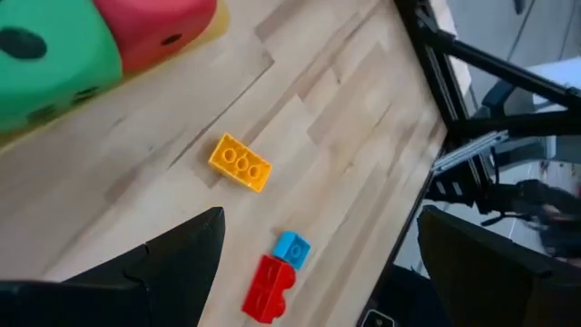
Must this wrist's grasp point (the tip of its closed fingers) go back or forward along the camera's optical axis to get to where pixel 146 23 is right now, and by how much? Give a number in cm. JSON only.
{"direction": "forward", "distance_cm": 6.3}

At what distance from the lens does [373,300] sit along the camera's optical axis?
463 millimetres

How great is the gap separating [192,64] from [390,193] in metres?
0.36

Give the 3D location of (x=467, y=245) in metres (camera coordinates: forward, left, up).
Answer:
(0.077, -0.046, -0.021)

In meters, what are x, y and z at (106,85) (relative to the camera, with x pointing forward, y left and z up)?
(0.181, 0.116, 0.050)

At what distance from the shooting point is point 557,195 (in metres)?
0.62

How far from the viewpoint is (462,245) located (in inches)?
3.10

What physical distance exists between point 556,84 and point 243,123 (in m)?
0.49

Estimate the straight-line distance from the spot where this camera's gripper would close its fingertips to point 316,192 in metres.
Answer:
0.27

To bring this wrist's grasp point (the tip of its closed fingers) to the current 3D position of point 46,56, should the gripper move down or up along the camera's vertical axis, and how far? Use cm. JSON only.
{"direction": "up", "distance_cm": 7.3}

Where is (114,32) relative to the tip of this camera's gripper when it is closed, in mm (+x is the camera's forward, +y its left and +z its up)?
(57, 112, 96)

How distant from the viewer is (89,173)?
227mm

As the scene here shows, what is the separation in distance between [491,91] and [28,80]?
7.082ft

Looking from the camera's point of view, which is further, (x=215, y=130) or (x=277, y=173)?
(x=277, y=173)

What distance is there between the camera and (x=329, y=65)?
1.283 feet

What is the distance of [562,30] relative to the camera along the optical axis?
439.4 cm

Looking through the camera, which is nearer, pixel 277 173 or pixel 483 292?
pixel 483 292

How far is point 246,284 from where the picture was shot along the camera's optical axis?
0.32m

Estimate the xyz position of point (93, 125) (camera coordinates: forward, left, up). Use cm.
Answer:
(22.8, 15.5, 3.2)

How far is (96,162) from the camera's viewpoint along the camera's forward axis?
0.23m

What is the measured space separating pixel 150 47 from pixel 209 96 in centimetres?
9.4

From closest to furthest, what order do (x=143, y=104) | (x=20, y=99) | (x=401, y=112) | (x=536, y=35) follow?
(x=20, y=99) < (x=143, y=104) < (x=401, y=112) < (x=536, y=35)

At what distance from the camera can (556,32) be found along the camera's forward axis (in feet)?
13.80

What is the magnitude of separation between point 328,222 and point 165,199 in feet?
0.71

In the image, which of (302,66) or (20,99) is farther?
(302,66)

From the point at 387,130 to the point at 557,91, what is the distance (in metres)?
0.27

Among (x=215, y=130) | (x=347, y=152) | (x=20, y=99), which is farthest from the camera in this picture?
(x=347, y=152)
